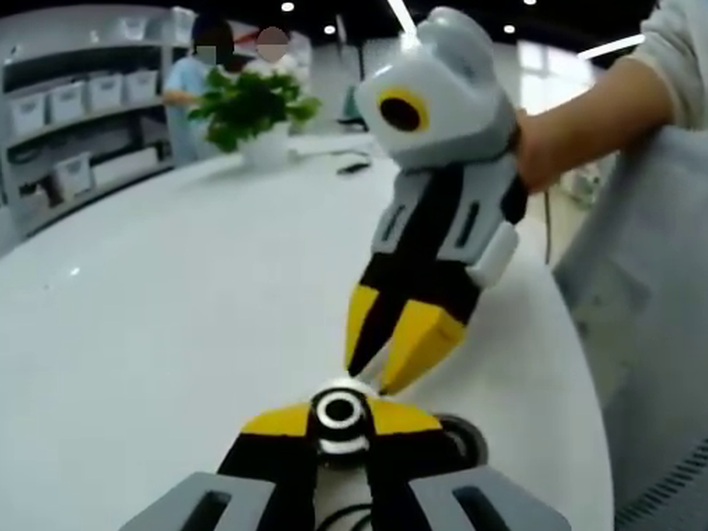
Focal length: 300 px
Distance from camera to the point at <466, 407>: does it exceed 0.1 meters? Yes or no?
yes

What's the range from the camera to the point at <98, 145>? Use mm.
1610

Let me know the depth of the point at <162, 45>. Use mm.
1468

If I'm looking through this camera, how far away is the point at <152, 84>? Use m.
1.523

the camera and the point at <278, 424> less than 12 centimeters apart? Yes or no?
yes

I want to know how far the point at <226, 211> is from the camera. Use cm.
44.3

